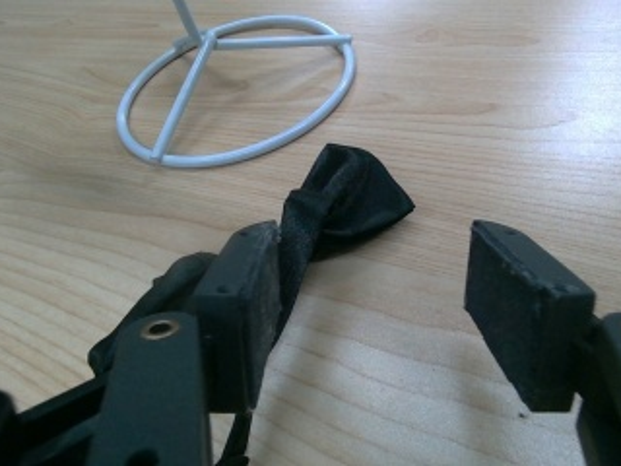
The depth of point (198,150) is 21.4 cm.
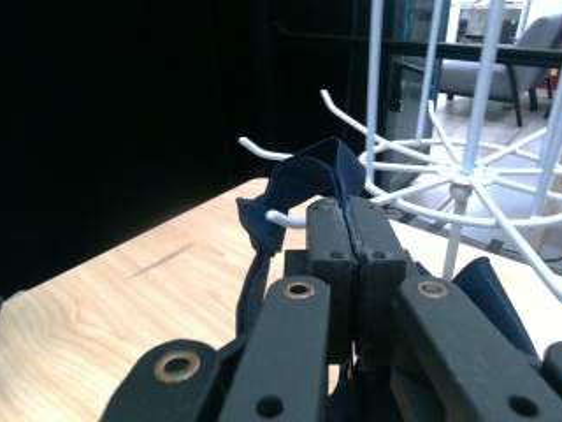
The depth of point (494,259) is 42.8 cm.
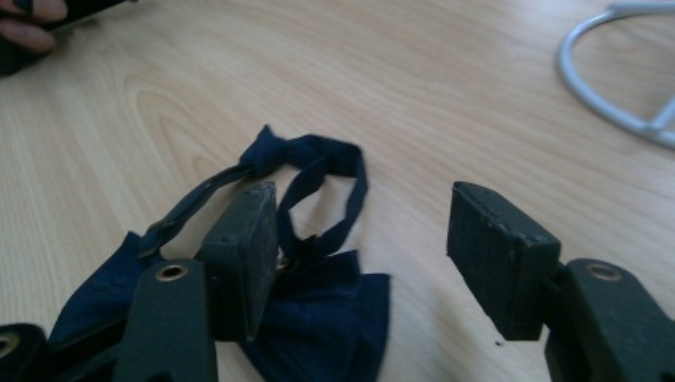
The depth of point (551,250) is 6.8 cm.
